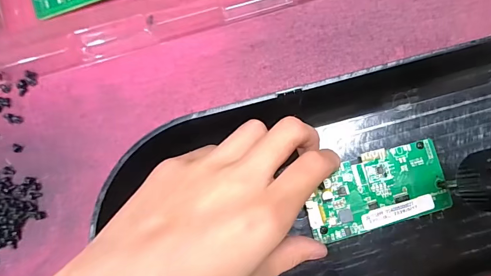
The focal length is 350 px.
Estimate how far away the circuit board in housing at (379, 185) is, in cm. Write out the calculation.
Edges: (306, 210), (443, 170)
True size ≈ 9.4 cm
Size in pixels = √((443 − 306)² + (210 − 170)²) = 143 px
Depth = focal length × true size / size in pixels = 350 × 9.4 / 143 = 23.0 cm
